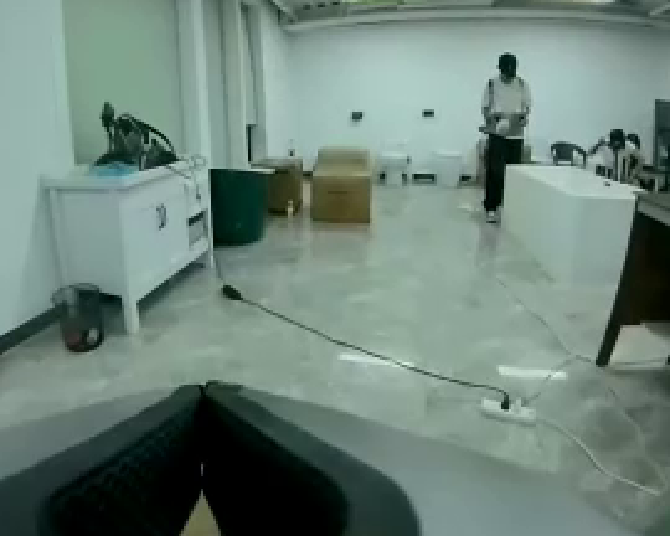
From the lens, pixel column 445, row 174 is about 18.8 ft away.
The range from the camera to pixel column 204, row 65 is 9.6 ft.
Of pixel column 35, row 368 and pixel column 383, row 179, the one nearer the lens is pixel column 35, row 368.
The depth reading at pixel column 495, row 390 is 5.0 ft.
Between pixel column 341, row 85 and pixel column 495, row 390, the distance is 16.4 ft.
